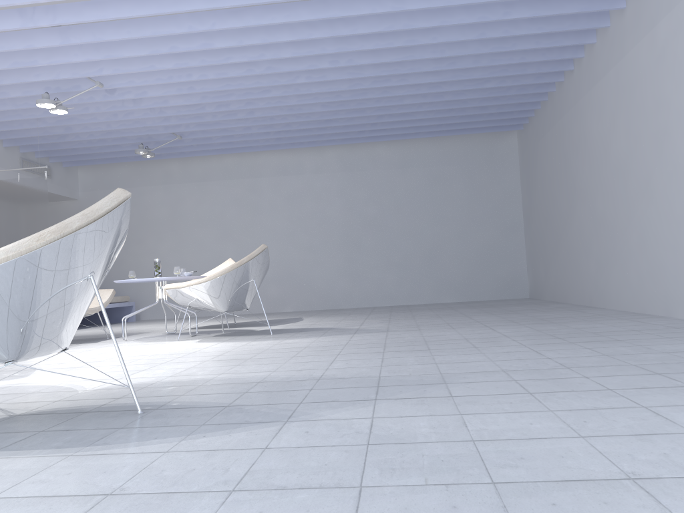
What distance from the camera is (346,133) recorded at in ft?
27.7

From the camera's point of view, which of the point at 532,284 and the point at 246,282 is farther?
the point at 532,284

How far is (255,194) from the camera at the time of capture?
9351mm

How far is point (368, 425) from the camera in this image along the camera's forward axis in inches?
63.7

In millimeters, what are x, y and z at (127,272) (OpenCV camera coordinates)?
(-3442, 262, 9494)

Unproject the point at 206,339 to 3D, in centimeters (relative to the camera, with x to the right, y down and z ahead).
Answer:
(-110, 68, 482)

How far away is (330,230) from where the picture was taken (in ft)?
30.3

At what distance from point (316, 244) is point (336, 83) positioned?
11.0 feet

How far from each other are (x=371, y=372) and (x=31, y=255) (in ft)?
4.66

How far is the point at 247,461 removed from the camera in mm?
1348

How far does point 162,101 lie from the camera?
6521 millimetres

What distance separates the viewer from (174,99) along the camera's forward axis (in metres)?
6.51

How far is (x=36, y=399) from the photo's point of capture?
2.39m

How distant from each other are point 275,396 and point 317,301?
7069 millimetres

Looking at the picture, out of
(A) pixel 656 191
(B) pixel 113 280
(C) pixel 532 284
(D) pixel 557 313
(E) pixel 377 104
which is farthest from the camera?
(B) pixel 113 280

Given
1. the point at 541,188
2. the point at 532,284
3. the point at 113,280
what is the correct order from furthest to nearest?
the point at 113,280 > the point at 532,284 > the point at 541,188

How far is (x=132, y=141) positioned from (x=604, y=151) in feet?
19.2

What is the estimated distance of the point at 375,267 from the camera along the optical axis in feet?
30.0

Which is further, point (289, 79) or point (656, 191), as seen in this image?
point (289, 79)

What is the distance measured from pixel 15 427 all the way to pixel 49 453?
0.44 m

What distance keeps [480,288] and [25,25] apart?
22.1 feet

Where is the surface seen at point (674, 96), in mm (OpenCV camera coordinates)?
(2269, -1090, 4037)
